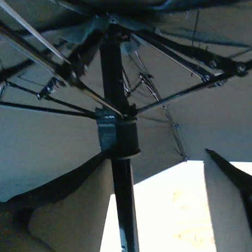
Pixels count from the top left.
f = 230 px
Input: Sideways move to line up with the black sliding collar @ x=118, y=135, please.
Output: 0.022 m left
